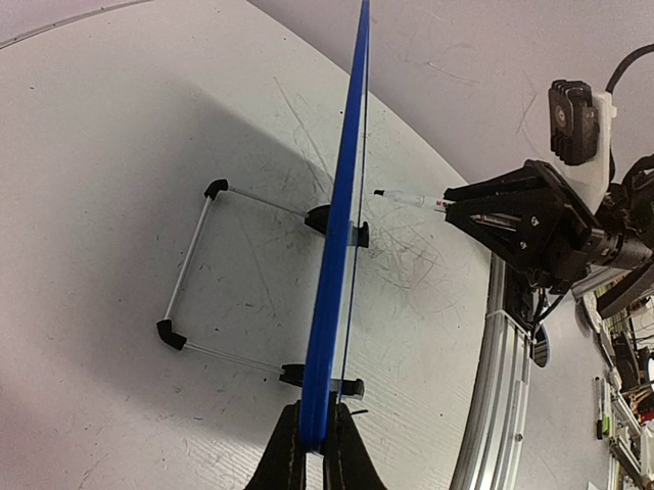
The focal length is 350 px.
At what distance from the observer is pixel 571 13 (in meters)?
0.379

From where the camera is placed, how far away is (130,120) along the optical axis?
0.999ft

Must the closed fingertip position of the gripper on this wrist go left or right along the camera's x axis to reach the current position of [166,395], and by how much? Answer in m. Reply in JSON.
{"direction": "left", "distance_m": 0.107}

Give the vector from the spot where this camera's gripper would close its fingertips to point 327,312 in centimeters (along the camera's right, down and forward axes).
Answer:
(0.2, -3.5, -1.6)

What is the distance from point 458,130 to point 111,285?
611 mm

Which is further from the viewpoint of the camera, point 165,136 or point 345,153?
point 165,136

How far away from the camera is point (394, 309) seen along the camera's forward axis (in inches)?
14.32

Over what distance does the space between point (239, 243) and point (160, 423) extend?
0.167 m

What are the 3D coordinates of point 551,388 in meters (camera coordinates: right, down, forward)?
(0.392, 0.252, 0.458)

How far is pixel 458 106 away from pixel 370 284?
1.356ft

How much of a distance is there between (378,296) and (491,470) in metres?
0.249

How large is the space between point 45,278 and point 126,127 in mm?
171

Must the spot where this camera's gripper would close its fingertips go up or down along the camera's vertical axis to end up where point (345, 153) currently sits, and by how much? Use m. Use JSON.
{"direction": "up", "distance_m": 0.079}

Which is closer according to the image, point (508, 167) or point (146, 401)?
point (146, 401)

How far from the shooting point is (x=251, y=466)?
21.5cm

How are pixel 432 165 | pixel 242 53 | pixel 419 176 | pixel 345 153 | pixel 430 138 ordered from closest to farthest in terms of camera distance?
pixel 345 153
pixel 242 53
pixel 419 176
pixel 432 165
pixel 430 138

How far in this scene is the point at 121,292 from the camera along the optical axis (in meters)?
0.230

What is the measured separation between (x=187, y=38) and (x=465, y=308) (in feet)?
1.770

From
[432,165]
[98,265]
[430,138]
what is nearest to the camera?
[98,265]

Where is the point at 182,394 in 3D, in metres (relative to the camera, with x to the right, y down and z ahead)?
(-0.097, 0.111, 0.218)

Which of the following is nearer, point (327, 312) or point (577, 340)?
point (327, 312)

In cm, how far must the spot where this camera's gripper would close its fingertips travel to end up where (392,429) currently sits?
24.3

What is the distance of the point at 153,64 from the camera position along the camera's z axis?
14.10 inches

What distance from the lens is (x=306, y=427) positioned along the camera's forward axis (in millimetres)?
72

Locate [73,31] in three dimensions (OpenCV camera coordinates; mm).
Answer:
(-318, -269, 318)

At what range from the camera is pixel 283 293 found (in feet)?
0.998

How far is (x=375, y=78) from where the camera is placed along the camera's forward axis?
60.8 cm
